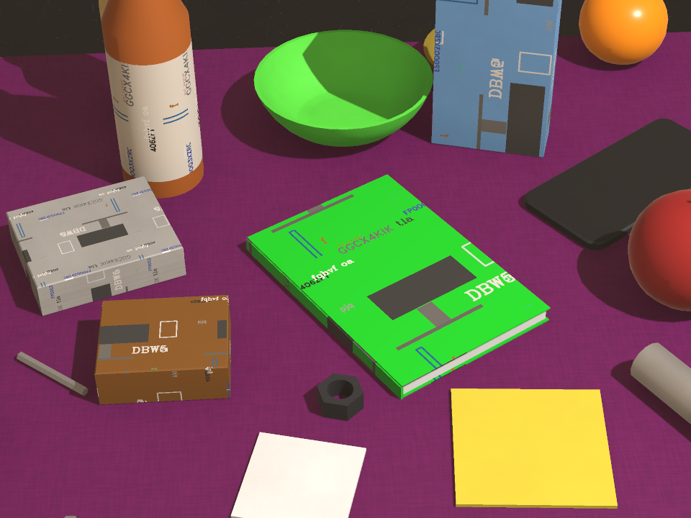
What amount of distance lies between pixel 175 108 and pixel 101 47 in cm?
41.6

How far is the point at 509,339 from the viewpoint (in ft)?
3.060

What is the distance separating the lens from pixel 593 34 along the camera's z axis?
1149 mm

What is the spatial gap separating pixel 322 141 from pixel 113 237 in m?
0.181

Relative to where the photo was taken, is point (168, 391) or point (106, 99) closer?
point (168, 391)

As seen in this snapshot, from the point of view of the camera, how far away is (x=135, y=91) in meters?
0.992

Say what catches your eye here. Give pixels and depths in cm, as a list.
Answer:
- phone (615, 185): 104.3 cm
- box (164, 350): 89.1 cm

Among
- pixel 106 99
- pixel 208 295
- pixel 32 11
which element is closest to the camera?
pixel 208 295

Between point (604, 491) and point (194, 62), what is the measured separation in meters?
0.539

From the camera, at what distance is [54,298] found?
952mm

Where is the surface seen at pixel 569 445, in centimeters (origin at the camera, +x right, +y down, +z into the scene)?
(13.4, 11.2, 86.1)

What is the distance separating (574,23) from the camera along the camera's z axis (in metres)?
1.400

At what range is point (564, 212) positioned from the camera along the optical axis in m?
1.020

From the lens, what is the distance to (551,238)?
3.319 feet

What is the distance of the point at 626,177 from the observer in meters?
1.050

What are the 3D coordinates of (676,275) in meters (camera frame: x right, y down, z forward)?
(0.210, 0.011, 0.910)

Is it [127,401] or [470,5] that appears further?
[470,5]

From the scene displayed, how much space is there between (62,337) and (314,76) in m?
0.326
